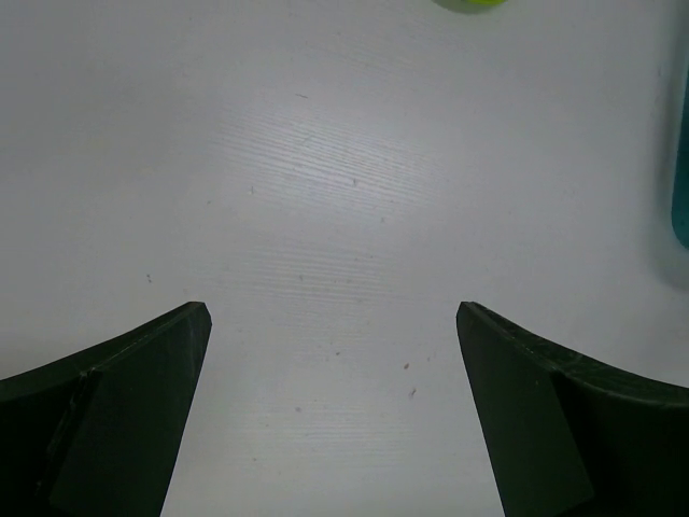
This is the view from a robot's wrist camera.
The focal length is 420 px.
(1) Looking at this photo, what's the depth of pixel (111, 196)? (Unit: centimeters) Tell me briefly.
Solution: The distance between the lens and pixel (111, 196) is 29.1 cm.
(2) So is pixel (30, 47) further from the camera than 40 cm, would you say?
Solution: nope
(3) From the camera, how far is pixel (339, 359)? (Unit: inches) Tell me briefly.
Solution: From the lens, pixel (339, 359) is about 14.2 in away.
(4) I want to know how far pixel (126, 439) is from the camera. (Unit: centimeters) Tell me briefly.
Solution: Along the camera's viewing axis, pixel (126, 439) is 9.6 cm out.
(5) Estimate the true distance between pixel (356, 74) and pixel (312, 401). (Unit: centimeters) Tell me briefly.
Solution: Pixel (356, 74) and pixel (312, 401) sit about 27.8 cm from each other.
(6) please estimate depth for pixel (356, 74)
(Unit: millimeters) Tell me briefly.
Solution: In camera coordinates, pixel (356, 74) has a depth of 356 mm.
